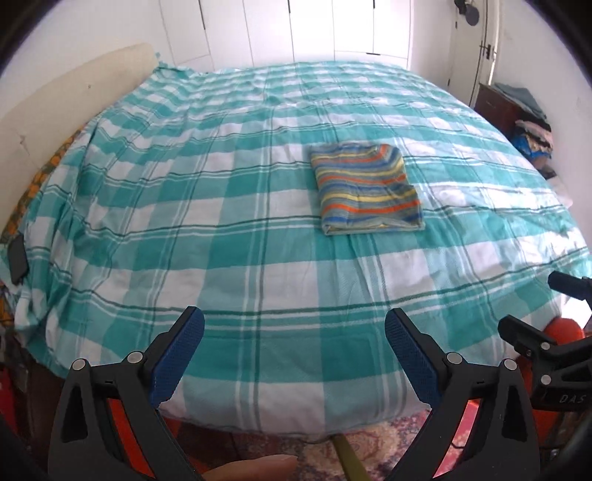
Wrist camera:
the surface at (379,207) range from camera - 15.1 inches
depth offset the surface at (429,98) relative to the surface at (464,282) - 17.7 inches
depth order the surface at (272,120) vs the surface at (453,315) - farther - the surface at (272,120)
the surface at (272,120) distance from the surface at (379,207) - 18.1 inches
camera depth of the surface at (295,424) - 8.0 inches
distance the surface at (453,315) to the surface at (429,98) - 38.3 inches
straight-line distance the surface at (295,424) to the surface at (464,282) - 12.3 inches
